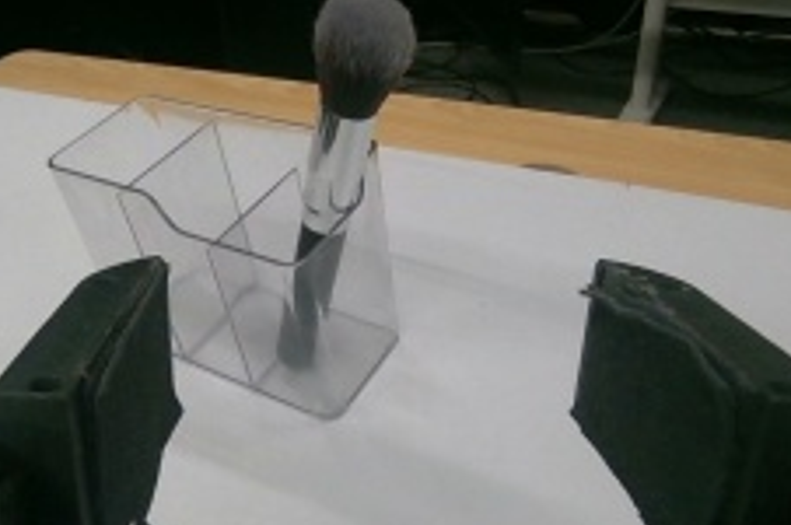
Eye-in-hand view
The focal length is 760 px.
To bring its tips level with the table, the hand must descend 7 inches.
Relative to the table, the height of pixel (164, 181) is 3 inches.
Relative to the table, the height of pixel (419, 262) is 0 inches.
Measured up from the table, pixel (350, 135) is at 5 inches.
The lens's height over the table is 10 inches.
